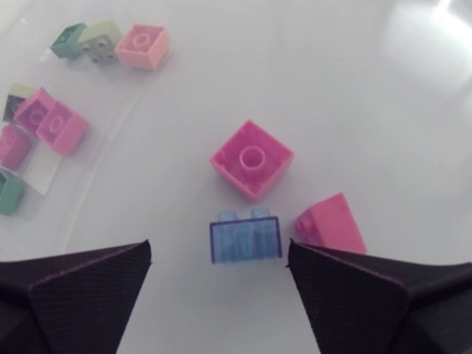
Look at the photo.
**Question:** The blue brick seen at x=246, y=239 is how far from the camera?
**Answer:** 11.1 centimeters.

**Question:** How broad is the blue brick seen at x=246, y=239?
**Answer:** 1.9 centimeters.

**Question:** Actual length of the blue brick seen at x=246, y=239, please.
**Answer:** 3.1 centimeters.

